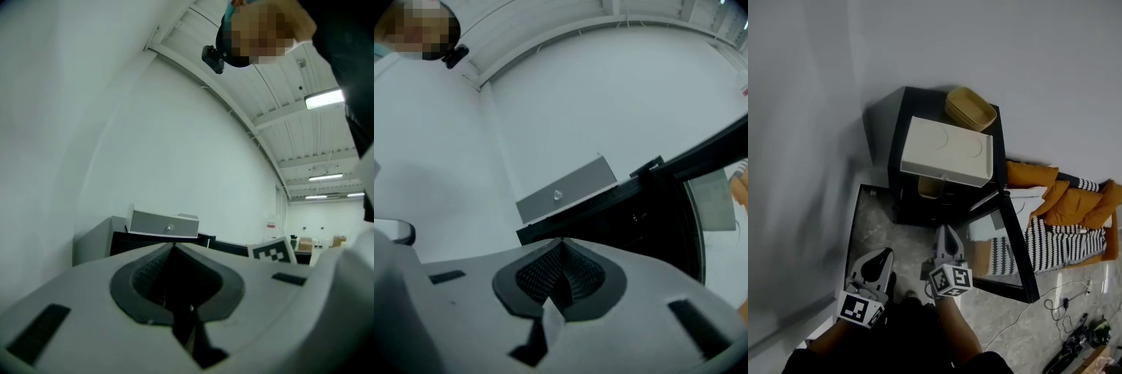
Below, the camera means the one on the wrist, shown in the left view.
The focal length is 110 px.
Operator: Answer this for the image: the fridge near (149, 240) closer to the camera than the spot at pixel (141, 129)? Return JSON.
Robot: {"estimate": true}
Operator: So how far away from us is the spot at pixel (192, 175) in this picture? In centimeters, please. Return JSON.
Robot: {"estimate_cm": 89.5}
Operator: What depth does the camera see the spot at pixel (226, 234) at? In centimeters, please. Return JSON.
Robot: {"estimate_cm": 113.7}
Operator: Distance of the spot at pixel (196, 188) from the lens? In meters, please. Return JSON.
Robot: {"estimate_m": 0.912}
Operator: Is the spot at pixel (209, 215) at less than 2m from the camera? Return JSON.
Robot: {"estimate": true}
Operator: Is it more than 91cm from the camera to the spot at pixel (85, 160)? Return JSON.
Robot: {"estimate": false}
